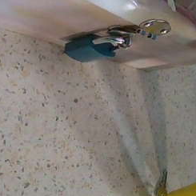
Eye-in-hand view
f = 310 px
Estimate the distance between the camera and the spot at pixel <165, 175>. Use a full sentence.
The depth at the spot at pixel <165, 175> is 31.0 cm.

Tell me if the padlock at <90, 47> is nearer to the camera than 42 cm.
Yes.

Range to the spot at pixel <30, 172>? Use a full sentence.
The distance between the camera and the spot at pixel <30, 172> comes out to 19.6 cm.

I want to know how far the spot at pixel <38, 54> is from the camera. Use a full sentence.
The range from the camera to the spot at pixel <38, 54> is 20.8 cm.

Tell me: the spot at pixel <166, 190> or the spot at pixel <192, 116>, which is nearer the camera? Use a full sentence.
The nearer to the camera, of the spot at pixel <166, 190> and the spot at pixel <192, 116>, is the spot at pixel <166, 190>.

